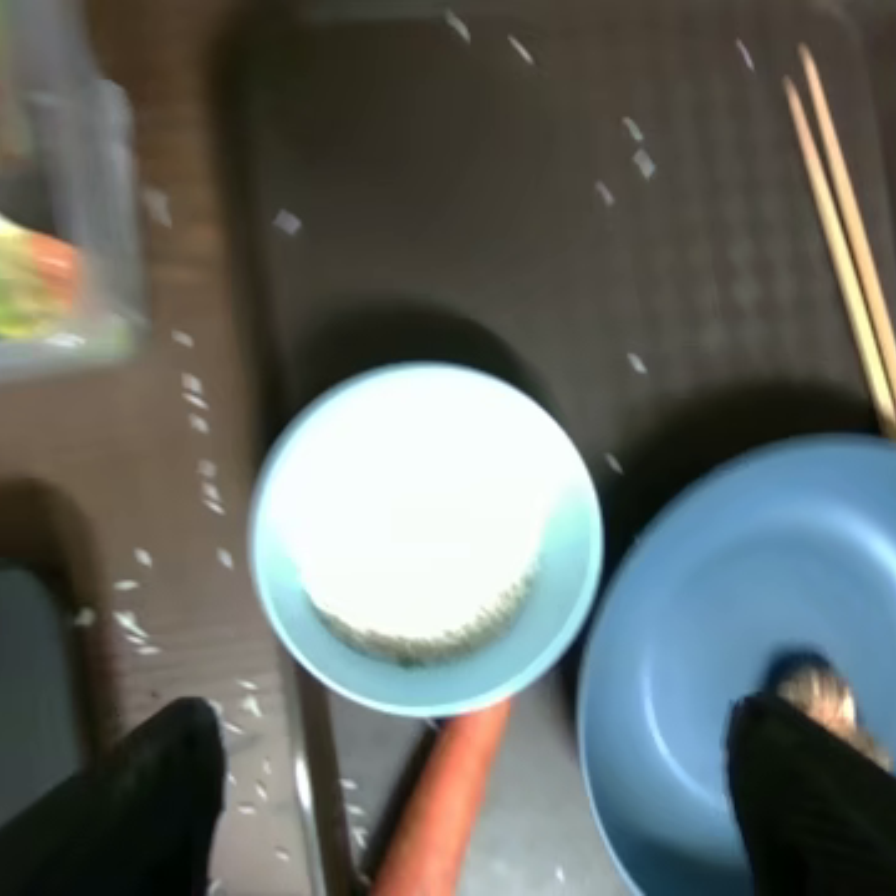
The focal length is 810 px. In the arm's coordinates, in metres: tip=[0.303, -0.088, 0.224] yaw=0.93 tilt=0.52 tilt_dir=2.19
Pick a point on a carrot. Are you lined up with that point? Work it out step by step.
Carrot: pixel (446, 800)
Spot straight below the gripper: (375, 557)
Offset right in the picture ≈ 0.028 m
Offset up in the picture ≈ -0.090 m
Picture right, in the arm's axes = (cos(yaw), sin(yaw)) = (cos(0.93), sin(0.93)) = (0.598, 0.802)
Picture up, in the arm's axes = (-sin(yaw), cos(yaw)) = (-0.802, 0.598)
Move = offset right × picture right + offset up × picture up = 0.028 × (0.598, 0.802) + (-0.090) × (-0.802, 0.598) = (0.089, -0.031) m
Target = tip + move = (0.303, -0.088) + (0.089, -0.031) = (0.392, -0.119) m
Distance to move = √(0.089² + (-0.031)²) = 0.094 m
Lined up (within 0.02 m)? 0.094 ≥ 0.02, so no
